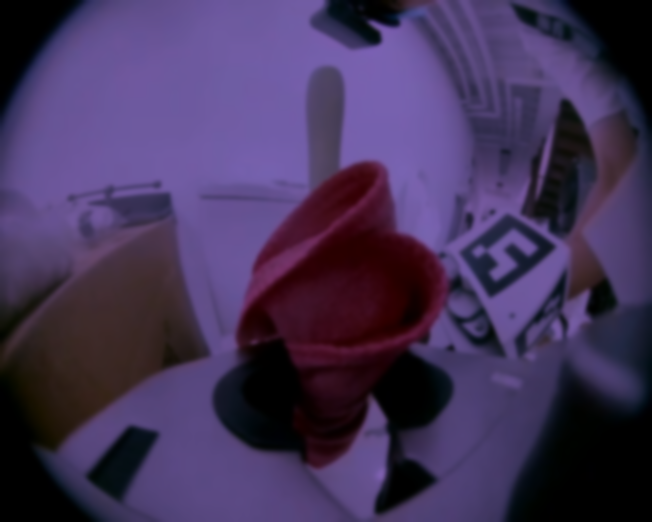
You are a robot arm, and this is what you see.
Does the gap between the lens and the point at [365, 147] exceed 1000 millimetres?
No
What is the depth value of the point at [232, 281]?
Approximately 287 millimetres.
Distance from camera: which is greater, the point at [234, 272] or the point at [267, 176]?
The point at [267, 176] sits farther back.
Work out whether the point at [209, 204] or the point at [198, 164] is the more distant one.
That's the point at [198, 164].
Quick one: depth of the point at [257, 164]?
Roughly 411 millimetres.
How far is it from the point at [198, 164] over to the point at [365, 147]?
approx 646 millimetres
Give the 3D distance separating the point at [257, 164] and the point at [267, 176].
Straight line: 50 millimetres.
